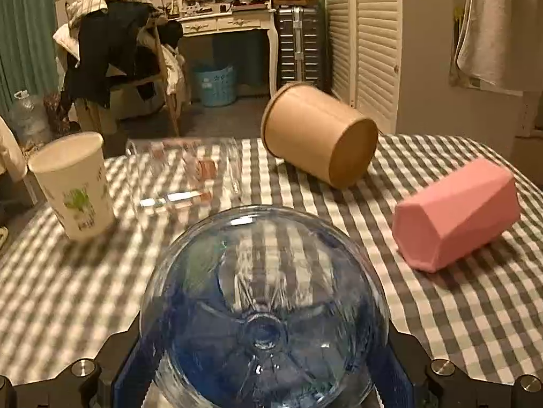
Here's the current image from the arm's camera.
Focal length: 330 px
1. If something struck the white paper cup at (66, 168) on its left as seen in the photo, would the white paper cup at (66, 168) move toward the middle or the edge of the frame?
the middle
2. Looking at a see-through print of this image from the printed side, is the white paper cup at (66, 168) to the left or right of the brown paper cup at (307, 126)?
left
